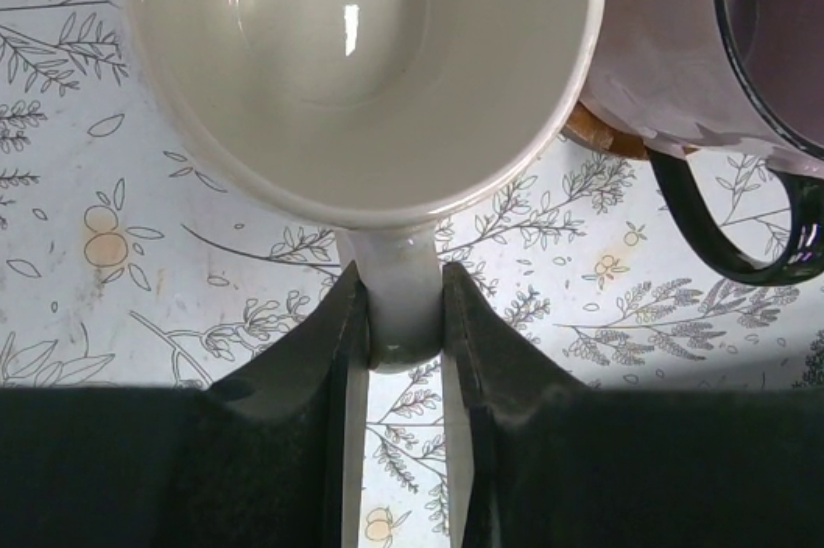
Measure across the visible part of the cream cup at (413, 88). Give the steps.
Actual size ~ 7.2 cm
Edge pixels: (151, 88), (580, 88)
Size in the image = 580 - 151 = 429 px
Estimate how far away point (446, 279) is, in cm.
12.7
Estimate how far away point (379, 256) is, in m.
0.12
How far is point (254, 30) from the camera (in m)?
0.14
